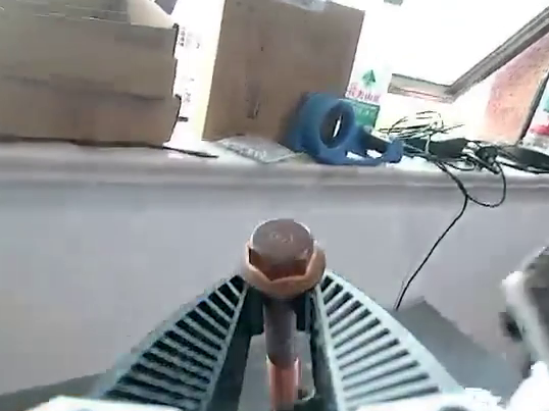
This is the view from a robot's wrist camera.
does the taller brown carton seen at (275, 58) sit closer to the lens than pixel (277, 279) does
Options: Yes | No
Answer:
No
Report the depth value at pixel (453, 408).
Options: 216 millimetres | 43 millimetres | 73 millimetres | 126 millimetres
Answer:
73 millimetres
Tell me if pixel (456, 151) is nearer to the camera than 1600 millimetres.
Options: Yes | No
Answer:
Yes
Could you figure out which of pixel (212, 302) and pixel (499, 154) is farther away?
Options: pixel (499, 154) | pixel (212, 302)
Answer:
pixel (499, 154)
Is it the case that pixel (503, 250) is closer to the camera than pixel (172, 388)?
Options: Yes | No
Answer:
No
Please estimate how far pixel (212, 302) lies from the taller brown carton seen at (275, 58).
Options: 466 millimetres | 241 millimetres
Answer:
466 millimetres
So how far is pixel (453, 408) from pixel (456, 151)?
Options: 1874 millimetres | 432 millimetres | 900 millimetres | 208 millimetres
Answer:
900 millimetres
